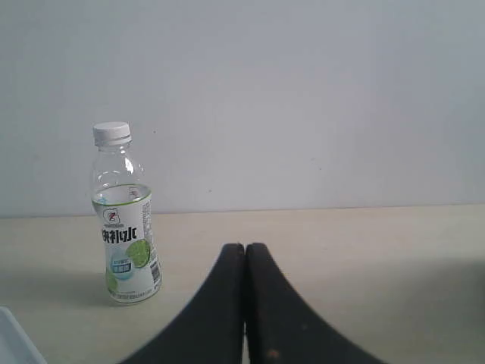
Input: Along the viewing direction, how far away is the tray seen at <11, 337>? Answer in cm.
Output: 43.8cm
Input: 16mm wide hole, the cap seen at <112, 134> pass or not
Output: No
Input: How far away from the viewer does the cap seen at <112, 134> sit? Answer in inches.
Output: 16.1in
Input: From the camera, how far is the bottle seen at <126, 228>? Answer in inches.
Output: 16.9in
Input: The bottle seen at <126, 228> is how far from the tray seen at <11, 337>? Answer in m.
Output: 0.187m
